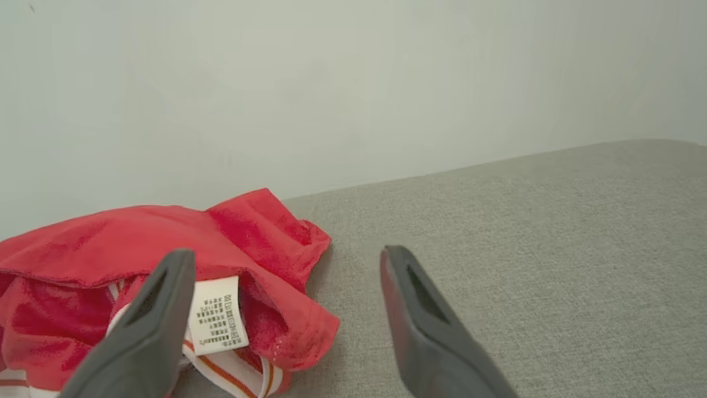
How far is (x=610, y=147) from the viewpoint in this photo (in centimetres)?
49.5

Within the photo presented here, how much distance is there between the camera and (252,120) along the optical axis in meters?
0.62

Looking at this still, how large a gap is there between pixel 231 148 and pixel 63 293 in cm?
43.3

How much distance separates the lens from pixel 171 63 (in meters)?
0.59

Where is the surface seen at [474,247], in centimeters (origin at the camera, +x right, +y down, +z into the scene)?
(8.3, 3.4, 32.6)

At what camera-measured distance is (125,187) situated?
63.9cm

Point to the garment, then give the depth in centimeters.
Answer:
(76, 272), 21.0 centimeters

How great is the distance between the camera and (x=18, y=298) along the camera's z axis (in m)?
0.20

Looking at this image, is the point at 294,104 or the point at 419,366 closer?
the point at 419,366

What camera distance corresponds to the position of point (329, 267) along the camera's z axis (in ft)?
1.07

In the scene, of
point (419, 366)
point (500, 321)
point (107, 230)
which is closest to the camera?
point (419, 366)

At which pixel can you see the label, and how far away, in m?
[216, 315], 0.187 m

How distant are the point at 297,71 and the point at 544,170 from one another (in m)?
0.32

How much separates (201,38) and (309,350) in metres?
0.49

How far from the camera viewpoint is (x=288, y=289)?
207 millimetres

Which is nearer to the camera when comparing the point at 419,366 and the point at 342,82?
the point at 419,366

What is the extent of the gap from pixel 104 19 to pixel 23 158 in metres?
0.23

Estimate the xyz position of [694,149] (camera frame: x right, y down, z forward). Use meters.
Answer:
(0.316, -0.045, 0.462)

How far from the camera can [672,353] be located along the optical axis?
0.23 metres
